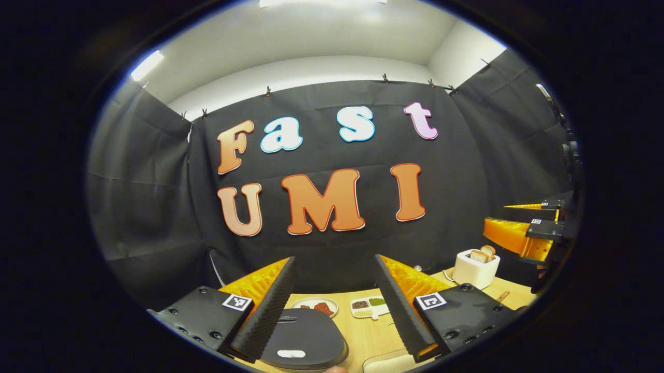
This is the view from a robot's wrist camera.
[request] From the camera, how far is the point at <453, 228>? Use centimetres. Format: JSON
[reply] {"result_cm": 60.8}
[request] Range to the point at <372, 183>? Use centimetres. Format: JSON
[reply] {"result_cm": 73.5}
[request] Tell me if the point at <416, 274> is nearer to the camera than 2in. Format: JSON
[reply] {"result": false}
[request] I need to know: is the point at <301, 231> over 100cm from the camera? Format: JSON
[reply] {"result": false}
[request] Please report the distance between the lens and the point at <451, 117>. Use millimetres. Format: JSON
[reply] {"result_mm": 724}
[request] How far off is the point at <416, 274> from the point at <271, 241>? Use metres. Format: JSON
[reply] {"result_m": 0.770}
